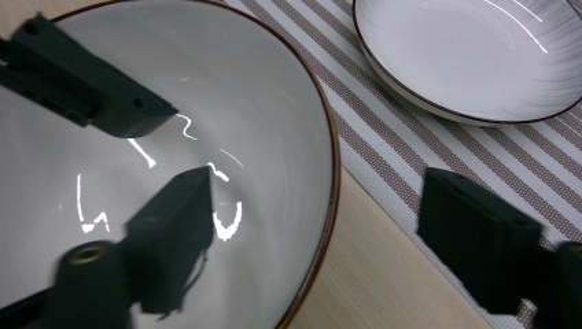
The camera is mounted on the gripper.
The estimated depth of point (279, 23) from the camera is 0.260 m.
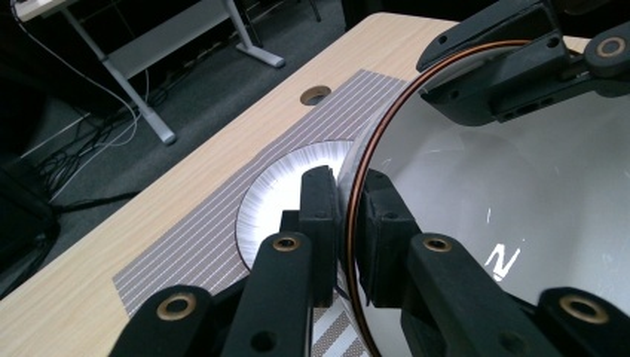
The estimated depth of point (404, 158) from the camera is 0.130 m.
